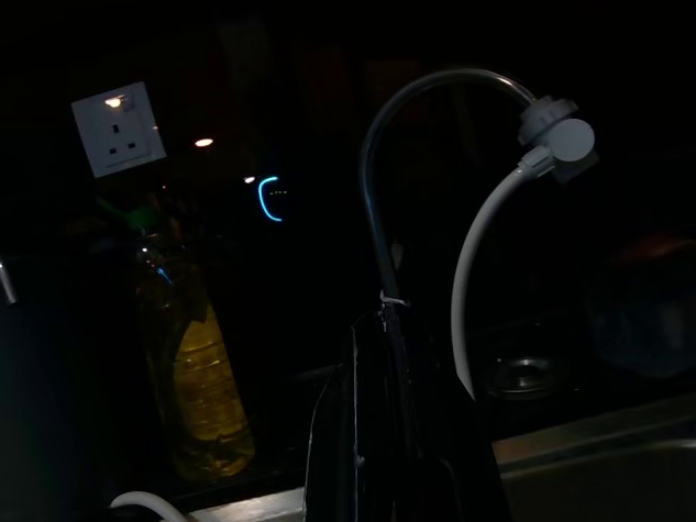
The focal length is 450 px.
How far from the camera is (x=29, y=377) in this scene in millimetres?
375

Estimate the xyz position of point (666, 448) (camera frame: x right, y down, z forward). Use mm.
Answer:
(241, 143, 339)

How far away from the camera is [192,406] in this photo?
43.1 cm

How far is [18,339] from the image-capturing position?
0.37 meters

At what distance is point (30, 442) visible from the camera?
37.6 cm

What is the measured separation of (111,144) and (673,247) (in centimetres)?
54.5

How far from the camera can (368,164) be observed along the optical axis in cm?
39.7

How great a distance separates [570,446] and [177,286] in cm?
36.3

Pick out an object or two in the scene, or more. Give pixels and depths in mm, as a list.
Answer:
- tap (368, 164): 397 mm

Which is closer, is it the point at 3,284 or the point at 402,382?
the point at 402,382

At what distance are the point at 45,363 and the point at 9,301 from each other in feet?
0.42

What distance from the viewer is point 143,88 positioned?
0.46 m

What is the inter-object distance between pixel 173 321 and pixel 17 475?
0.17 m

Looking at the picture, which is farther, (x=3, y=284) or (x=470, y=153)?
(x=470, y=153)

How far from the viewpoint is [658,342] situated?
1.283 ft

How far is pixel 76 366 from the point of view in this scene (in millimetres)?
402

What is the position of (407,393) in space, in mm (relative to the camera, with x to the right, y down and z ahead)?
(10, 22, 74)
